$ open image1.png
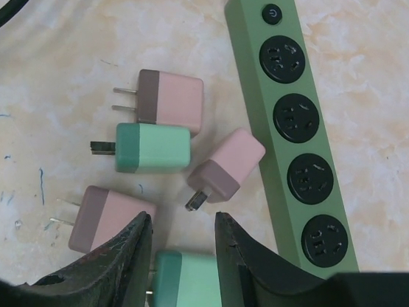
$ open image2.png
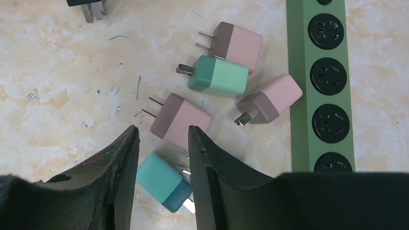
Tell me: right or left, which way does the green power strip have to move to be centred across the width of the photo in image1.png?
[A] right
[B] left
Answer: [B]
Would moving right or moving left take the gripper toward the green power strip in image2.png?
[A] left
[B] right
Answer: [B]
